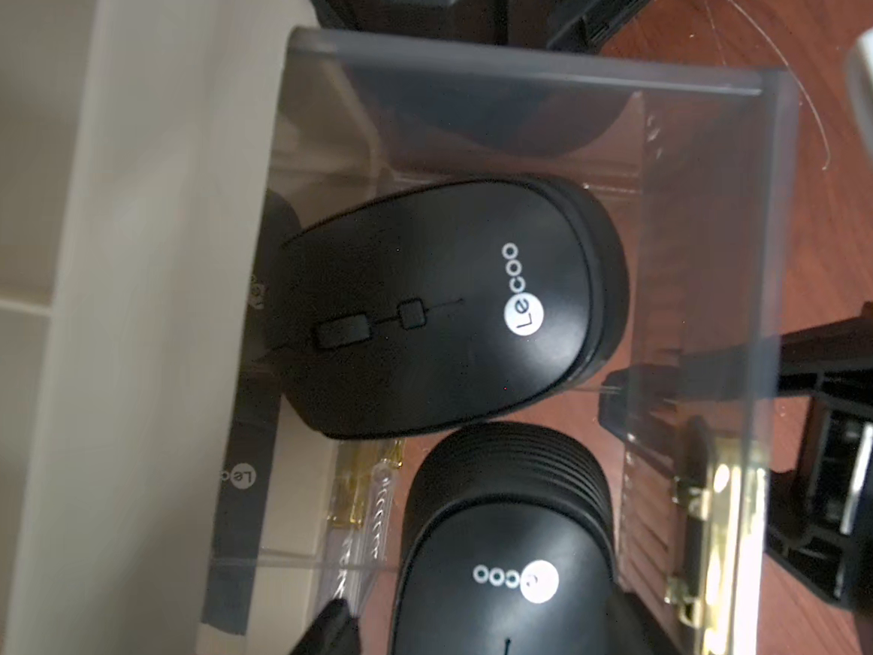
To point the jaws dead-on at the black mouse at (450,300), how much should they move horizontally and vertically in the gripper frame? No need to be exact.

Left by 1 cm and up by 4 cm

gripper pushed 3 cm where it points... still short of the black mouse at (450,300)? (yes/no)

Yes

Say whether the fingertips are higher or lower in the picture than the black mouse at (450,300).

Lower

